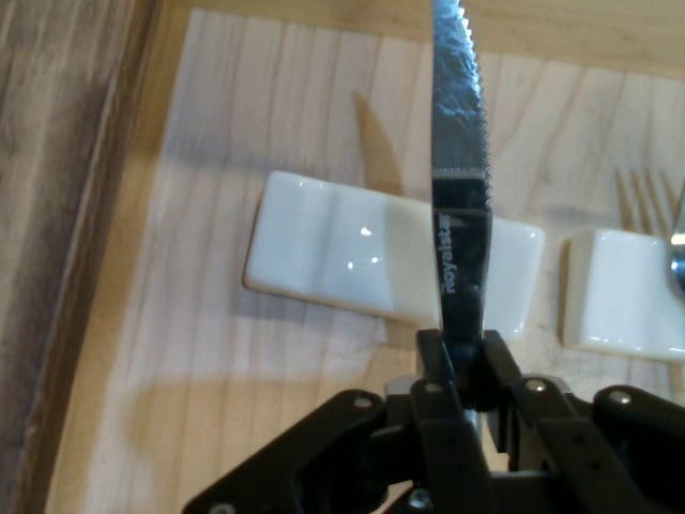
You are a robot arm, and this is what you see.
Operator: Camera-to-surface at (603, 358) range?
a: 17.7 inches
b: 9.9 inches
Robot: b
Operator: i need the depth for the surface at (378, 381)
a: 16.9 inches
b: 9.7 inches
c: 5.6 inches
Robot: b
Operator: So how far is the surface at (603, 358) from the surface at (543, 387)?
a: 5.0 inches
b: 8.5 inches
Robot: a
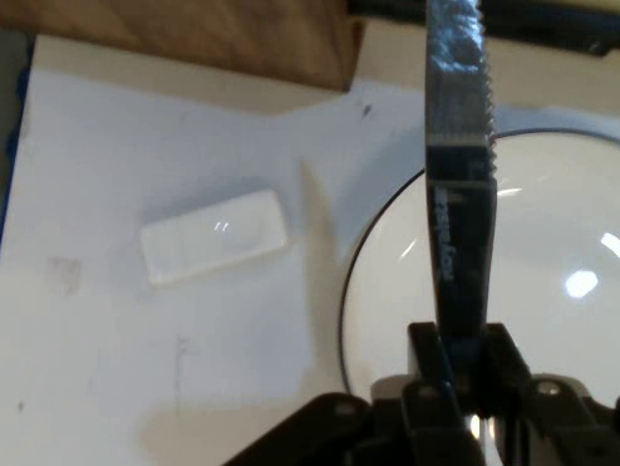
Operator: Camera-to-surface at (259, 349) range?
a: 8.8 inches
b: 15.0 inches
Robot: b
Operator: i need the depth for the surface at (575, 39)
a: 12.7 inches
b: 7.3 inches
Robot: a
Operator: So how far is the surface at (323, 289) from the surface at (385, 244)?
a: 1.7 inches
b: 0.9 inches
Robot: a
